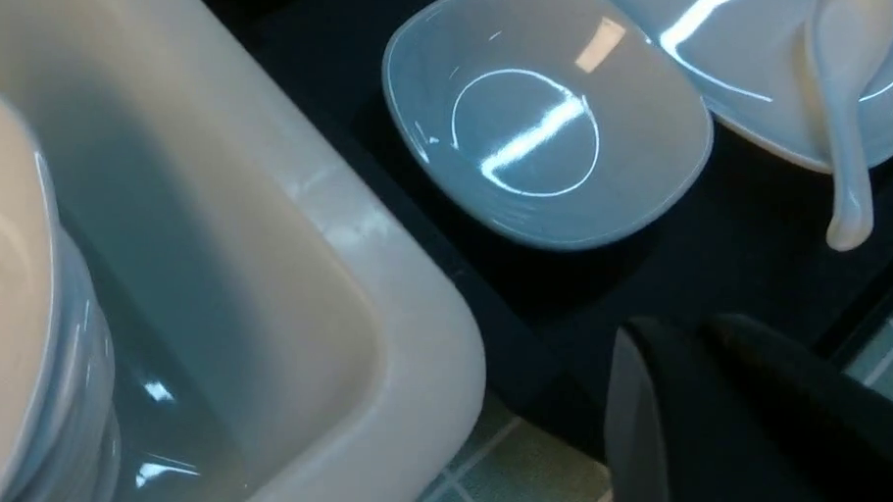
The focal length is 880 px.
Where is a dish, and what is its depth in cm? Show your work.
Location: (550, 116)
Endpoints: (435, 3), (652, 220)
Apparent size = √((652 - 435)² + (220 - 3)²) = 307 px
Physical size ≈ 12.8 cm
Distance from the camera = focal length × physical size / apparent size = 880 × 12.8 / 307 = 36.7 cm
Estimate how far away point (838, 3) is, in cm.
43.0
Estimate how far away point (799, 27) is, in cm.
44.2
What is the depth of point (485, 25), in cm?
39.4
